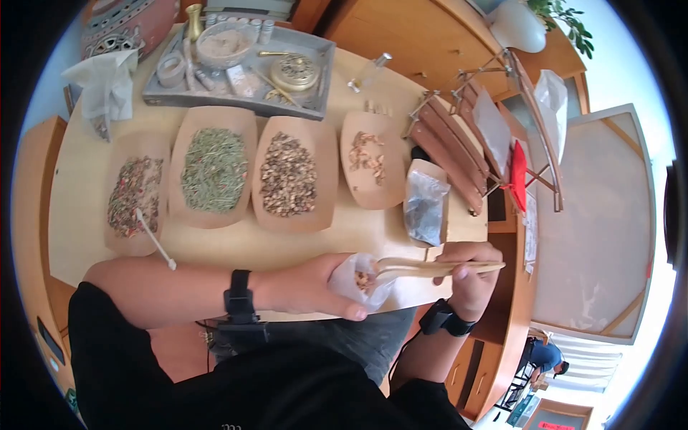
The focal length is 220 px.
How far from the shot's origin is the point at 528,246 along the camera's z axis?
651 mm

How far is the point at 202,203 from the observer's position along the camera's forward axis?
0.821 feet

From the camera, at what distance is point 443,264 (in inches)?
9.19

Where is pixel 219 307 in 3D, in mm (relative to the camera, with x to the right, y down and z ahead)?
(-155, 113, 218)

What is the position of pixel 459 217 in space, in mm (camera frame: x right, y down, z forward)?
(289, 7, 507)

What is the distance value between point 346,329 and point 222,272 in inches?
15.11

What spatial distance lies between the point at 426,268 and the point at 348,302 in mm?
97

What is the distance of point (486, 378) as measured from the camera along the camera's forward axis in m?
0.613

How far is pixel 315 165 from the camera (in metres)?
0.333

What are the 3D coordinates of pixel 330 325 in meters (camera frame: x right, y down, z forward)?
(-0.040, 0.278, 0.502)

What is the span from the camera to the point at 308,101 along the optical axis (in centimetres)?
32.7

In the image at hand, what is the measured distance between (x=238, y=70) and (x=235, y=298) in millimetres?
331

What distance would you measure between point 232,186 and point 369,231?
238 millimetres

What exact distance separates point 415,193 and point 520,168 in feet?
0.909

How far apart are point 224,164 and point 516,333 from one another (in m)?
1.127

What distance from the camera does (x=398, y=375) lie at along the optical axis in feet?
1.216

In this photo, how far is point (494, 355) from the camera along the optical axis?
0.623m

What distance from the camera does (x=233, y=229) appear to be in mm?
260
